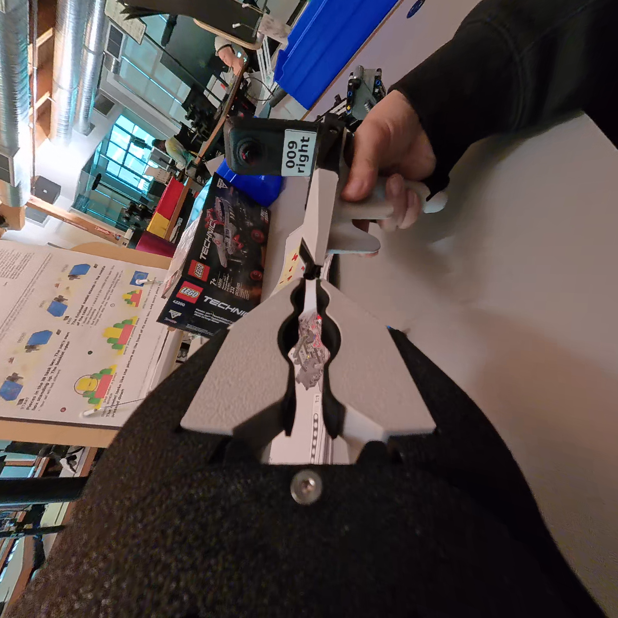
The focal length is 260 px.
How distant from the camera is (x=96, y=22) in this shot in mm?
4611

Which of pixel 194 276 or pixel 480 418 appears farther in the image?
pixel 194 276

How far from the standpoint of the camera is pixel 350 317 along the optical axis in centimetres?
10.4

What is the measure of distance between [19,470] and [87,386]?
299.2 centimetres

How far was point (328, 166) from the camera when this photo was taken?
0.165m

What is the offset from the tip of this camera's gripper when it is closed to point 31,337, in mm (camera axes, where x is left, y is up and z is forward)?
(437, -59, 255)

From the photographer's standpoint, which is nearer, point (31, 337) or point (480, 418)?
point (480, 418)

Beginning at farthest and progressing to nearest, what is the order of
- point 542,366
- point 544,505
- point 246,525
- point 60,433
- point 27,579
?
point 27,579
point 60,433
point 542,366
point 544,505
point 246,525

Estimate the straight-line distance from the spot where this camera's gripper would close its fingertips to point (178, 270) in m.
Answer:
0.334

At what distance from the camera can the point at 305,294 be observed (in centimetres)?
13.4

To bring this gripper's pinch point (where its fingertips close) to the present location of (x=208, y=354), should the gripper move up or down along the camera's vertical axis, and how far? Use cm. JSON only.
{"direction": "down", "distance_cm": 2.9}

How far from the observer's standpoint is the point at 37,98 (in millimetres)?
4760

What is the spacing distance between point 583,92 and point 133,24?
4.133m

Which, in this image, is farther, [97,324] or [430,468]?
[97,324]

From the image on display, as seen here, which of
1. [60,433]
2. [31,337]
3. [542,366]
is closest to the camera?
[542,366]

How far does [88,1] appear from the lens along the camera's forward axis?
164.70 inches

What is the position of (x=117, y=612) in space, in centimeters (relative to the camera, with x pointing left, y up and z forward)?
(2.7, -4.3, 3.7)

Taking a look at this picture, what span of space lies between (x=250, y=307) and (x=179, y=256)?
5.87 inches

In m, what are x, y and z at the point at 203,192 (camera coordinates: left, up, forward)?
(0.212, 0.233, 0.521)

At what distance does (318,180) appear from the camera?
15.9cm

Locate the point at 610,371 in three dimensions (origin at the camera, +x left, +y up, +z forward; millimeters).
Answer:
(-163, -34, 140)

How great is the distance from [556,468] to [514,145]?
24.8cm

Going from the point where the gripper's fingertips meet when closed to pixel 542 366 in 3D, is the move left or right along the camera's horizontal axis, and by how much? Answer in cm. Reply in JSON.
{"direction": "right", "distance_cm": 14.5}

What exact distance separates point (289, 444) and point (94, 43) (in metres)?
7.946

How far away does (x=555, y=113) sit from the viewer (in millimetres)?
201

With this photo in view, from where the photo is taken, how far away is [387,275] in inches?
10.96

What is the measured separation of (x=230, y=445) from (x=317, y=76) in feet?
2.598
